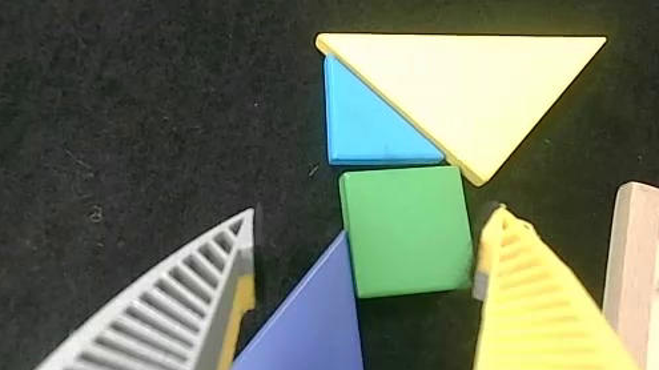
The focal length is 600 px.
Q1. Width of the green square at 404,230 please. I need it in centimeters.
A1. Approximately 3.5 centimeters

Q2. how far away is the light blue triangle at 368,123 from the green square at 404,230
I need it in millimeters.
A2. Approximately 34 millimeters

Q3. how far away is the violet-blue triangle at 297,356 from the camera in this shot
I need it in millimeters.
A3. Approximately 157 millimeters

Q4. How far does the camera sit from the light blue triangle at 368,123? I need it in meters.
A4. Approximately 0.183 meters

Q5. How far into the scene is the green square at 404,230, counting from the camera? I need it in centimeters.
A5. Approximately 17.2 centimeters

